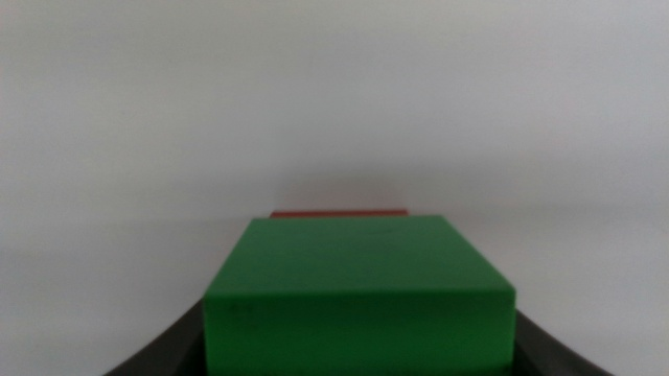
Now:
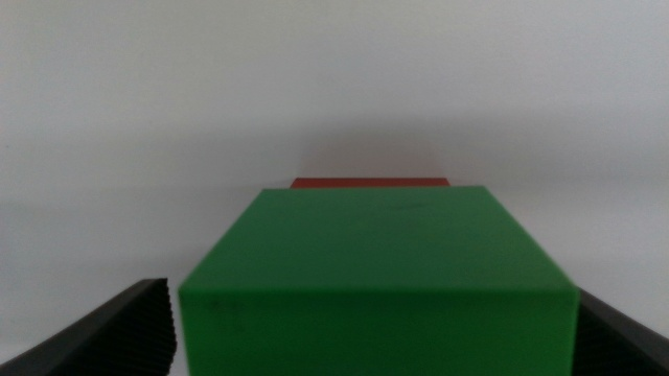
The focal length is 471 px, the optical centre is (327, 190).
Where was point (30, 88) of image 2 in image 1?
[17, 142]
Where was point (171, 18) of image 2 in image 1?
[148, 81]
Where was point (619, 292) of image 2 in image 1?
[551, 320]
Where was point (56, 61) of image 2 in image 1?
[42, 118]
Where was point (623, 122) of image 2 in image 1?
[542, 169]
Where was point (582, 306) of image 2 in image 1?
on the gripper
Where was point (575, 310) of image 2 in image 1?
on the gripper
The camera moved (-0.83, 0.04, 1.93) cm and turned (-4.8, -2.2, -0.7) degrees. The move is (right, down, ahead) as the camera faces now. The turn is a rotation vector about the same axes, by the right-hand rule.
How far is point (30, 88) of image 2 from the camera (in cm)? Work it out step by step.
Match in image 1: (17, 142)
Lens distortion: small
Without the rotation = (17, 142) rotated by (4.8, 2.2, 0.7) degrees = (40, 100)
Shift in y = 100 − 88 = 12 px
Pixels from centre = 100 − 190 = -90 px
Depth = (focal length × move down − pixels from centre × move ahead) / shift = (471 × 0.04 − (-90) × 1.93) / 12 = (18.84 − (-173.7)) / 12 = 192.54 / 12 = 16.0 cm
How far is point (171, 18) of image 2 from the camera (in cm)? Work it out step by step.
Match in image 1: (148, 81)
Lens distortion: small
Without the rotation = (148, 81) rotated by (4.8, 2.2, 0.7) degrees = (166, 38)
Shift in y = 38 − 18 = 20 px
Pixels from centre = 38 − 190 = -152 px
Depth = (focal length × move down − pixels from centre × move ahead) / shift = (471 × 0.04 − (-152) × 1.93) / 20 = (18.84 − (-293.36)) / 20 = 312.2 / 20 = 15.6 cm
